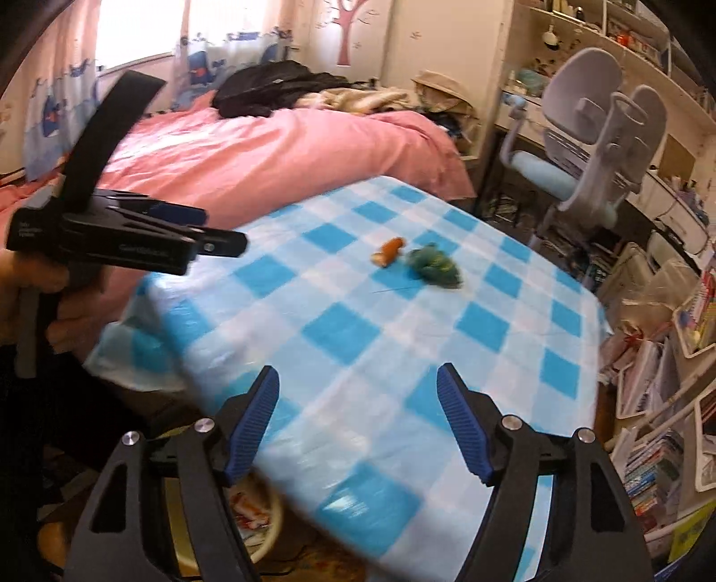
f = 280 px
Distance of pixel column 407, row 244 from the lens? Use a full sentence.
Pixel column 407, row 244 appears at a camera distance of 37.3 centimeters.
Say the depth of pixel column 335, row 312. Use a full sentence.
The camera's distance to pixel column 335, row 312 comes out to 27.0 centimeters.
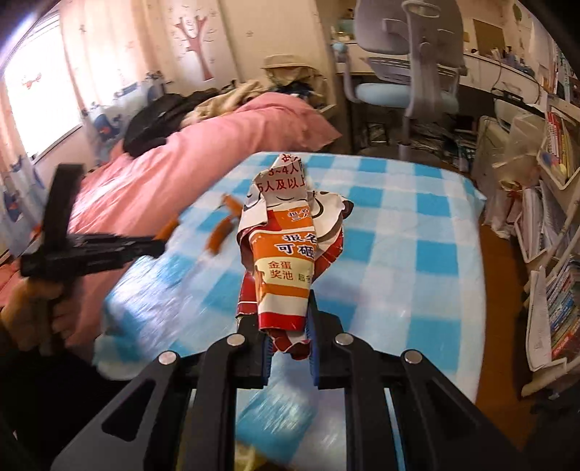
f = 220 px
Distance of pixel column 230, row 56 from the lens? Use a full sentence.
Pixel column 230, row 56 appears at a camera distance of 105.8 centimeters.
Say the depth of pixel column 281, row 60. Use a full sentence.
The camera's distance to pixel column 281, row 60 comes out to 86.9 centimeters.
